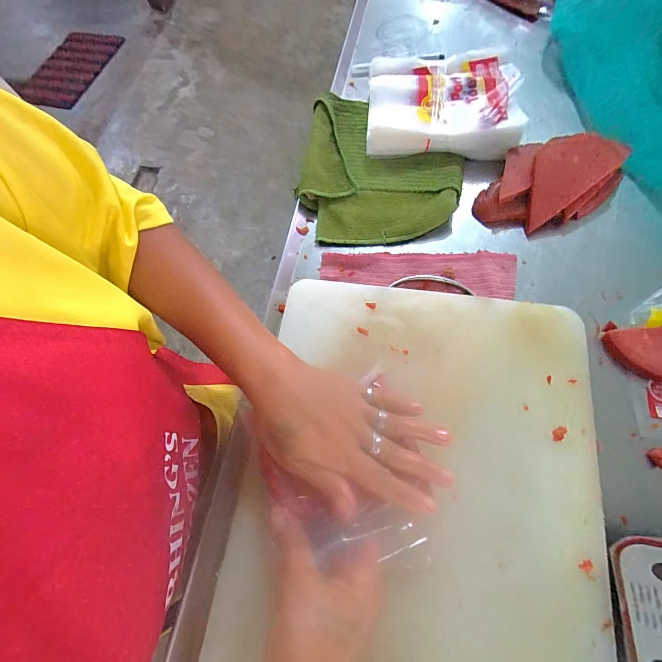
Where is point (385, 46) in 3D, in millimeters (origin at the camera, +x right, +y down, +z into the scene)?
(89, -469, 547)

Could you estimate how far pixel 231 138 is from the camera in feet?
5.001

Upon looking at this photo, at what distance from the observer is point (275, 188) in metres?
1.459

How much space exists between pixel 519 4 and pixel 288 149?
43.56 inches

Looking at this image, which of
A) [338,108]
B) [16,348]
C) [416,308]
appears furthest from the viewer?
[338,108]

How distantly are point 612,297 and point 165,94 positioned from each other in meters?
2.137

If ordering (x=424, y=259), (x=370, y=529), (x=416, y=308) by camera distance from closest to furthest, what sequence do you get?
(x=370, y=529)
(x=416, y=308)
(x=424, y=259)

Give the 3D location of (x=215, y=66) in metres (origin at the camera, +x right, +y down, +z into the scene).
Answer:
(-0.620, -1.418, 1.783)

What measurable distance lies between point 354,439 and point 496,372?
15.6 centimetres

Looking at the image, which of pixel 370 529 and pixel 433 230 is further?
pixel 433 230

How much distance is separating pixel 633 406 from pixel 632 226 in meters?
0.219

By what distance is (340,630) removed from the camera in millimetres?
192

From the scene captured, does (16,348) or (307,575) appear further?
(307,575)

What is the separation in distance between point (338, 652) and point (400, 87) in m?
0.569

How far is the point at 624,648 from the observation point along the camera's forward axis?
0.729ft

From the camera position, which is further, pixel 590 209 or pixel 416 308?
pixel 590 209

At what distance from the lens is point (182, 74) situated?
1694mm

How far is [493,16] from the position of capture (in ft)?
1.832

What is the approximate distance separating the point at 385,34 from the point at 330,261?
44.0 centimetres

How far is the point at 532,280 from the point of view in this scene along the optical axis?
368 mm

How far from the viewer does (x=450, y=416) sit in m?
0.299

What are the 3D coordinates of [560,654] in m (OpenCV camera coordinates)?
(0.163, 0.230, 0.236)

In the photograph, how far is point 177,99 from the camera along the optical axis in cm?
168.7
